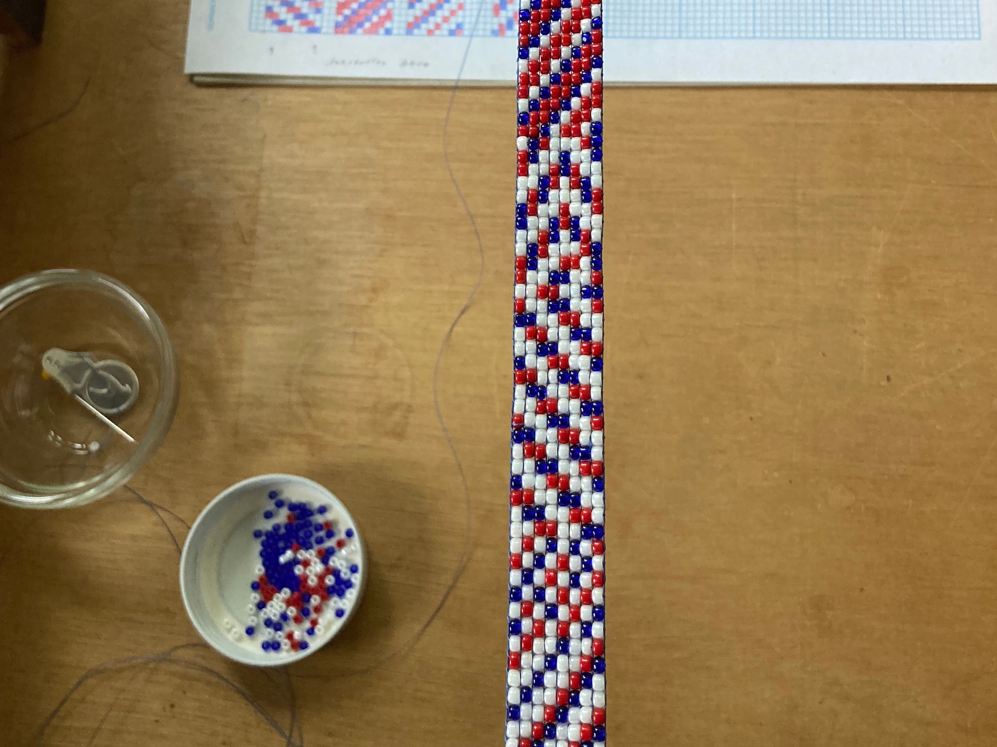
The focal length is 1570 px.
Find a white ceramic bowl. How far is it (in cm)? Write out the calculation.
Location: (240, 565)
Opposite edges: (217, 652), (315, 481)
Span in the image = √((315 − 217)² + (652 − 481)²) = 197 px
True span ≈ 6.3 cm
Distance = focal length × true span ÷ span in the image = 1570 × 6.3 ÷ 197 = 50.2 cm
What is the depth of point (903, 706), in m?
0.497
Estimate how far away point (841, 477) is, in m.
0.514
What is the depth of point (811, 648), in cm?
50.2
